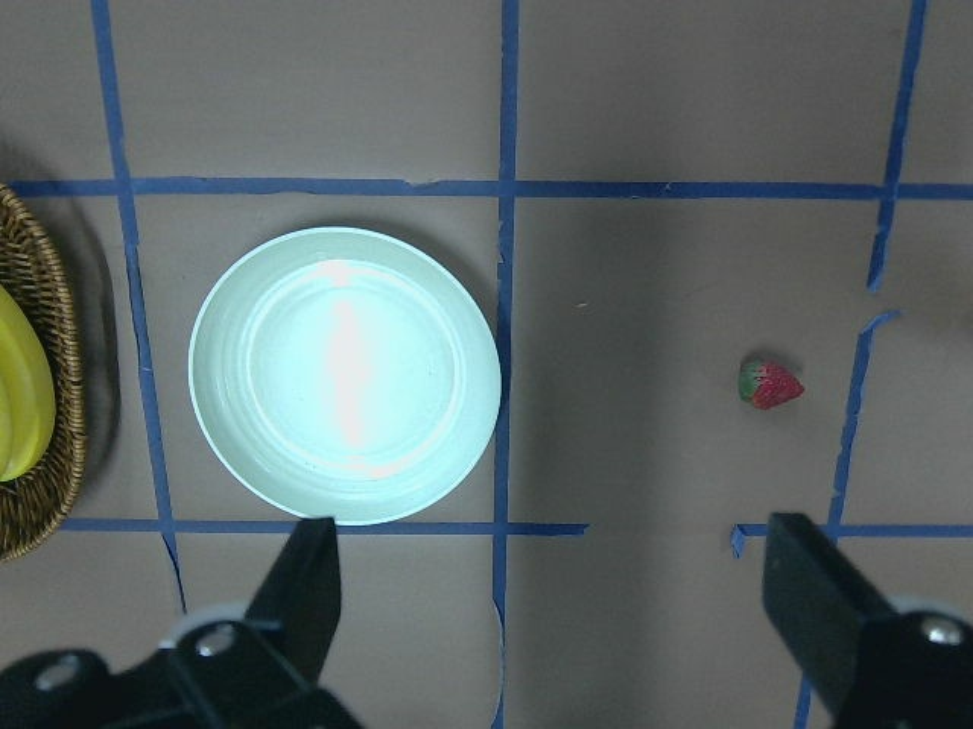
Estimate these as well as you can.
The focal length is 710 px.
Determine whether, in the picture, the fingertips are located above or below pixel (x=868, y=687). In the picture, the fingertips are above pixel (x=868, y=687).
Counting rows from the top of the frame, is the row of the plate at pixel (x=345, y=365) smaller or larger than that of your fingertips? The row number is smaller for the plate at pixel (x=345, y=365).
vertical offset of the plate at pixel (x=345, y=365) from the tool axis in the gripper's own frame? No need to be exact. Move 3 centimetres down.
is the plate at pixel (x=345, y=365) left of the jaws yes
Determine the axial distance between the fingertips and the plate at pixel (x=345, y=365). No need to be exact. 30 centimetres along the approach axis.
